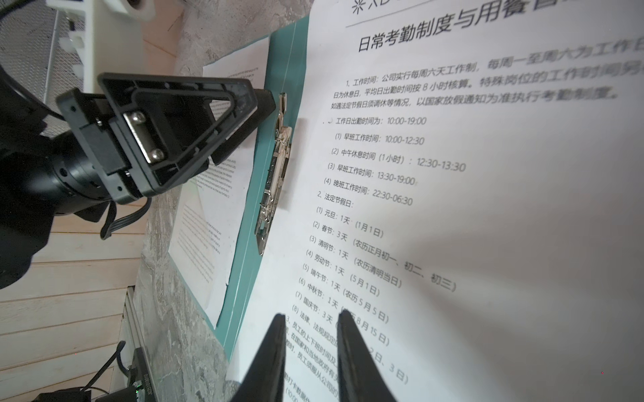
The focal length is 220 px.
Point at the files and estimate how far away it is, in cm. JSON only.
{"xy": [453, 208], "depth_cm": 10.2}
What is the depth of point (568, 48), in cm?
8.3
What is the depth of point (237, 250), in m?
0.23
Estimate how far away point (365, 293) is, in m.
0.13
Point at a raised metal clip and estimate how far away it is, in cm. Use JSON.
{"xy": [275, 166], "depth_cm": 17.8}
